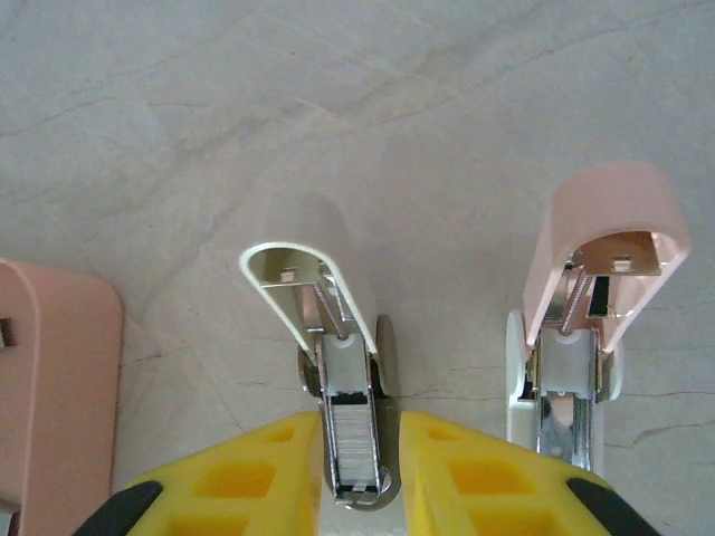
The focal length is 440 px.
* **camera range to the white-capped stapler at (302, 262) (inches):** 3.8
* **camera range to the pink stapler at (611, 245) (inches):** 3.1
* **side shift to align with the white-capped stapler at (302, 262) (inches; count left as positive):** 0.5
* **Wrist camera up/down from the gripper's centerline toward the pink stapler at (611, 245):** up
